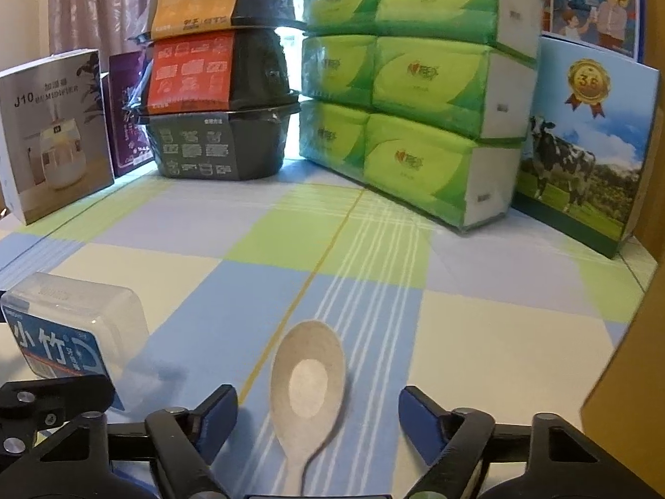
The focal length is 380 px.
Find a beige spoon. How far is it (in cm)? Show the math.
Location: (308, 375)
Endpoints: (270, 406), (339, 410)
Size in the image = √((339 − 270)² + (410 − 406)²) = 69 px
True size ≈ 3.1 cm
Depth = focal length × true size ÷ size in the image = 380 × 3.1 ÷ 69 = 17.1 cm
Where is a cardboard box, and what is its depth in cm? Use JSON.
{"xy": [45, 118], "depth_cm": 30.0}
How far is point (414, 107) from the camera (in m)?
0.30
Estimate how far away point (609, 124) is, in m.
0.24
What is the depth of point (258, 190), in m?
0.39
